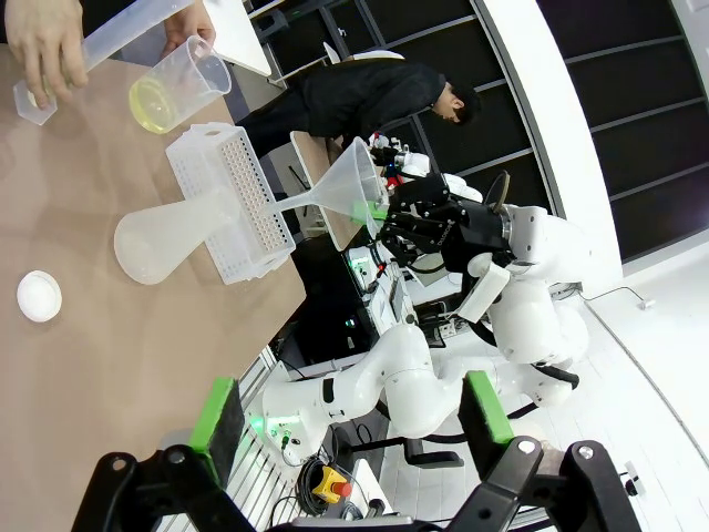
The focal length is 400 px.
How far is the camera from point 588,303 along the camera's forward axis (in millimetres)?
4173

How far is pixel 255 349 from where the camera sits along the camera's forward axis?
2.346ft

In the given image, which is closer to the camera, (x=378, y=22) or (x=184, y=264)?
(x=184, y=264)

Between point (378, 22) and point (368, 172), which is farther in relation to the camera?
point (378, 22)

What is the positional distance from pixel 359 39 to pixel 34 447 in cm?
514.5

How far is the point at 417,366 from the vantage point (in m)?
0.77

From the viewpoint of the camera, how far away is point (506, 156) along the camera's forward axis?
4.50m

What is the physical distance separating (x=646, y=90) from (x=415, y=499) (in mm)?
5015

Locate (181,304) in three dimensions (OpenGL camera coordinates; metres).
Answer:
(-0.257, -0.046, -0.563)

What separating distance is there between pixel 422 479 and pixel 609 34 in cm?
511.0

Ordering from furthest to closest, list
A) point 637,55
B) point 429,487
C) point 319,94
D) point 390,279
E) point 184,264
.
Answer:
point 637,55 > point 429,487 > point 390,279 > point 319,94 > point 184,264

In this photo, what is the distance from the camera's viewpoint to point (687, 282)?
133.09 inches

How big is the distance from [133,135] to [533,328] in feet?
2.21

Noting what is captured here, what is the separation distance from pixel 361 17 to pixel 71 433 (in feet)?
16.99

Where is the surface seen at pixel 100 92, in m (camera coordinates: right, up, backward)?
(-0.395, 0.282, -0.494)

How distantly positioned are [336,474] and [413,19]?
4891 mm

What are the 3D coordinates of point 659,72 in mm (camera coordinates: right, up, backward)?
(3731, 2437, -3381)

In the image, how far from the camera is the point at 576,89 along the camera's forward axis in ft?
12.32

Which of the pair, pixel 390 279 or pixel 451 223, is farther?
pixel 390 279

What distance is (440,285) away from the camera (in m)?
3.32

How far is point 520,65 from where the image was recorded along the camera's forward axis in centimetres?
384.8

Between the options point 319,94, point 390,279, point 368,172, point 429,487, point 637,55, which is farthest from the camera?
point 637,55

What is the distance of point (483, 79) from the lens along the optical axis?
4.26 m
